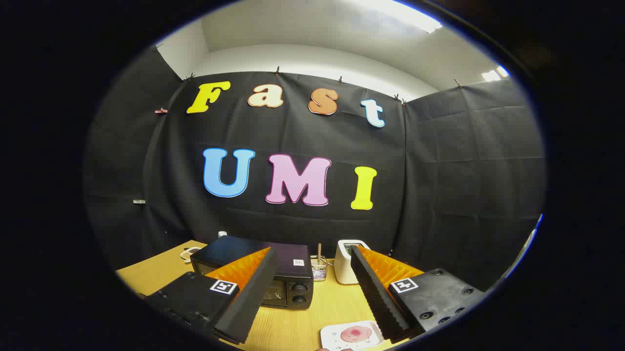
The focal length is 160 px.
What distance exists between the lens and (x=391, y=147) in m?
1.10

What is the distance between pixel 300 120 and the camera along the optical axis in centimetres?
94.6

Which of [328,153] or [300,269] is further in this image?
[328,153]

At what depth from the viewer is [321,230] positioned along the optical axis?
0.93 meters

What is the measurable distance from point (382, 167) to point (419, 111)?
0.71 metres

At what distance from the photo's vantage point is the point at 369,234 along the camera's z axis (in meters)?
1.00

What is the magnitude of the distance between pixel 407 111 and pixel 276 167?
1.26 meters

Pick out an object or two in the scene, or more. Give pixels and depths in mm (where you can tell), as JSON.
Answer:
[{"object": "white square plate", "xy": [352, 335]}, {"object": "white toaster", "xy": [345, 263], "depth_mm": 505}, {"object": "black toaster oven", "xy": [285, 273], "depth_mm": 318}, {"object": "small wire holder", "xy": [319, 268]}, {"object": "wooden table", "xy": [337, 302]}]

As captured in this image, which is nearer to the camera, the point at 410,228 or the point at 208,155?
the point at 208,155

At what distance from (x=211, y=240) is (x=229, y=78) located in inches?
52.72

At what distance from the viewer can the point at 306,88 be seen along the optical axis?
97.9 cm

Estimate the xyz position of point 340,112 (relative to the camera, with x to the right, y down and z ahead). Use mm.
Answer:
(171, -567, 1028)

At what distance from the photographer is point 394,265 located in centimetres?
9.2

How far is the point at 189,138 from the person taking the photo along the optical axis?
772 millimetres

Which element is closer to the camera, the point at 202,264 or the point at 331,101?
the point at 202,264

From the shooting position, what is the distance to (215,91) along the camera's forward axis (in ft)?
2.69

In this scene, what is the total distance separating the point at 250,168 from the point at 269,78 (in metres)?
0.81

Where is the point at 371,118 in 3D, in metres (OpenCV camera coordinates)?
(0.420, -0.557, 1.088)
